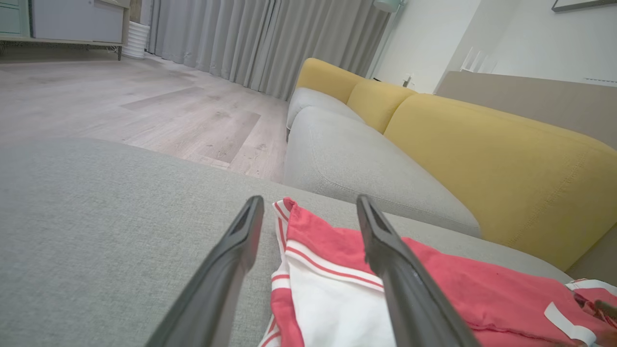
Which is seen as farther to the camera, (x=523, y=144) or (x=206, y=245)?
(x=523, y=144)

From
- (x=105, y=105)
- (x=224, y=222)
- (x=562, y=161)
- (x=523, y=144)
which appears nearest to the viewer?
(x=224, y=222)

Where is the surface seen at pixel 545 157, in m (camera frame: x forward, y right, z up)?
(0.627, 0.662, 0.072)

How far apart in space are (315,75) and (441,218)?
92.73 inches

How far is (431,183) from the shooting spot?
76.6 centimetres

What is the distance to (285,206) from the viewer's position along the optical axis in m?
0.244

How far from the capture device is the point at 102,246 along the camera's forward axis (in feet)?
0.586

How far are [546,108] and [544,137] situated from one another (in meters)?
0.449

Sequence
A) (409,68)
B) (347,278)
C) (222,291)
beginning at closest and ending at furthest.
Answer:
1. (222,291)
2. (347,278)
3. (409,68)

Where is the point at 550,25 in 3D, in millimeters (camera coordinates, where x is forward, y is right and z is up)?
(1247, 1394, 911)

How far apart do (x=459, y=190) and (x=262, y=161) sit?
964 millimetres

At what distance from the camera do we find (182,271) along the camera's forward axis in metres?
0.183

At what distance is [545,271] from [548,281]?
0.201 metres

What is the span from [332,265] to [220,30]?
373.9cm

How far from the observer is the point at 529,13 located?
1.395 m

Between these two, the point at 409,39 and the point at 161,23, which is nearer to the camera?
the point at 409,39

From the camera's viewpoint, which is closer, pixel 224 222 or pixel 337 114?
pixel 224 222

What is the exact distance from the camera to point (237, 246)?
0.077 metres

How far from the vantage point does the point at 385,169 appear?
0.712 meters

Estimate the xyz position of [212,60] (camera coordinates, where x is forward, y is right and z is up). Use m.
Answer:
(3.204, -1.316, 1.706)

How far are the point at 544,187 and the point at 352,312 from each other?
0.742 meters

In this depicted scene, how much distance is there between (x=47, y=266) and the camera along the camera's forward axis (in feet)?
0.497

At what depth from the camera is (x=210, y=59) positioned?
3218mm
